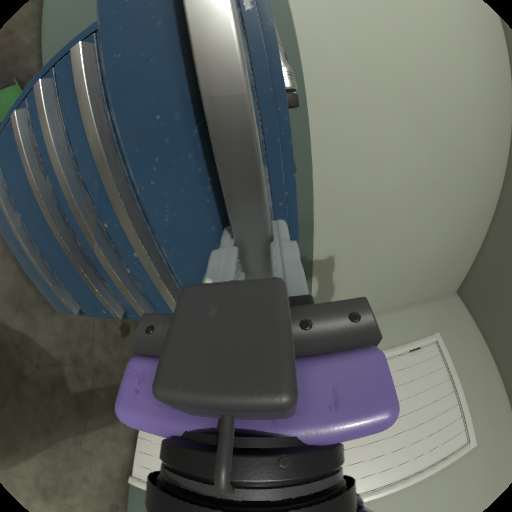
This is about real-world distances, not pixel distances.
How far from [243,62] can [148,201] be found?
0.406 feet

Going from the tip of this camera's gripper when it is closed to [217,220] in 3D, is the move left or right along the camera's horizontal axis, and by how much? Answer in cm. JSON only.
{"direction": "left", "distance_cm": 3.1}

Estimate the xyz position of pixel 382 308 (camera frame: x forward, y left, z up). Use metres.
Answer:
(1.232, -0.891, -0.370)

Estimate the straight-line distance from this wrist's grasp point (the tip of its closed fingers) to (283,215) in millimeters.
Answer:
170

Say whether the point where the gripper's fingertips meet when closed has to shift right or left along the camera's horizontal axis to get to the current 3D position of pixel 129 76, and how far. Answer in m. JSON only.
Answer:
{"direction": "left", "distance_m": 0.088}

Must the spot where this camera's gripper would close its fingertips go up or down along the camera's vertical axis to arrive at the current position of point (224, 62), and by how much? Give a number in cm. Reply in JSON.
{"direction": "up", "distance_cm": 7.7}

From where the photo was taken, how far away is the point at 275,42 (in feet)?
0.512

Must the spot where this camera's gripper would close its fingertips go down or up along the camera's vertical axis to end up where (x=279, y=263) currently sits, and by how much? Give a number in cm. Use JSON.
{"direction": "down", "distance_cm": 1.8}

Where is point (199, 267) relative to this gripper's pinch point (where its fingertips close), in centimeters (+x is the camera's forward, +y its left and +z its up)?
(3.3, 5.4, -2.5)

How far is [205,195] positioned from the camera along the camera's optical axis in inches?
5.75

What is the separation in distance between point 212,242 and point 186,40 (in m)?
0.160

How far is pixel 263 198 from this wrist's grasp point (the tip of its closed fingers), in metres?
0.049

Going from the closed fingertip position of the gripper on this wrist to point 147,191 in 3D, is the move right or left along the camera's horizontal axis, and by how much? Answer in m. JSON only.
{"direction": "left", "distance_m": 0.087}

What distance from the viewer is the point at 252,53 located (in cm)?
16.7

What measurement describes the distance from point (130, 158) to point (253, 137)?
0.330ft

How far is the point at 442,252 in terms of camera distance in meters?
0.918

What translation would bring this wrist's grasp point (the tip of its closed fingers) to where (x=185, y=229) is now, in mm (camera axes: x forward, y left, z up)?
(7, 60, 8)

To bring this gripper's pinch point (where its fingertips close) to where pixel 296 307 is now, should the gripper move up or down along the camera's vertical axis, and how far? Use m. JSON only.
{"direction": "down", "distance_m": 0.032}

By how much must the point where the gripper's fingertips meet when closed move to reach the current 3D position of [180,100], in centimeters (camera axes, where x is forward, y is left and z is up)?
(-5.6, 5.0, 8.8)

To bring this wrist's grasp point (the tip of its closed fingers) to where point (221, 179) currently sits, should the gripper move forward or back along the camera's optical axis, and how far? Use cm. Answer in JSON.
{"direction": "back", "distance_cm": 5.2}
